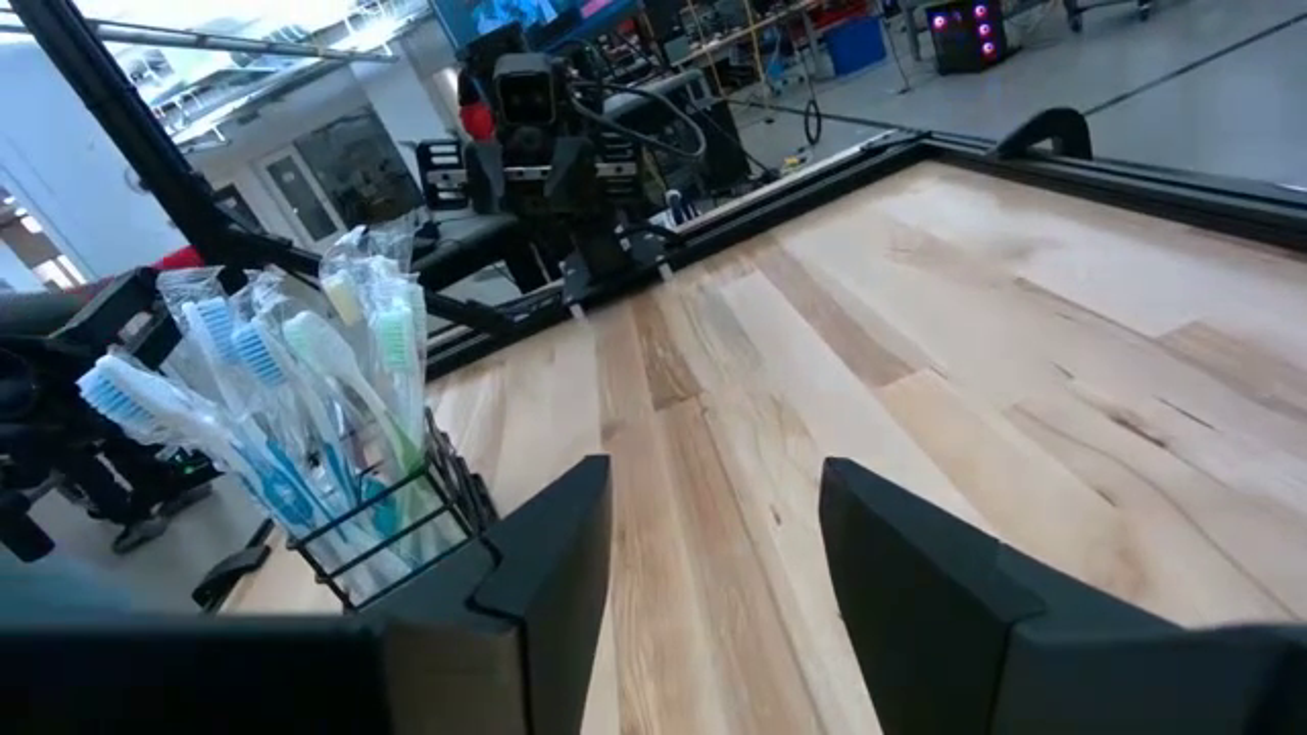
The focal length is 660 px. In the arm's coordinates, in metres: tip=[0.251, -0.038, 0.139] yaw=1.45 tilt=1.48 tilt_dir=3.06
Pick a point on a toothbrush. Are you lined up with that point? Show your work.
Toothbrush: at (327, 429)
Where the gripper would land if lowered straight down: below the image
Gap right in the image ≈ -0.184 m
Gap up in the image ≈ 0.168 m
Image right, in the arm's axes = (cos(yaw), sin(yaw)) = (cos(1.45), sin(1.45)) = (0.121, 0.993)
Image up, in the arm's axes = (-sin(yaw), cos(yaw)) = (-0.993, 0.121)
Move = gap right * image right + gap up * image up = -0.184 * (0.121, 0.993) + 0.168 * (-0.993, 0.121) = (-0.189, -0.162) m
New position = tip + move = (0.251, -0.038) + (-0.189, -0.162) = (0.062, -0.200) m
Distance to move = sqrt((-0.189)^2 + (-0.162)^2) = 0.249 m
Lined up (within 0.02 m)? 0.249 >= 0.02, so no
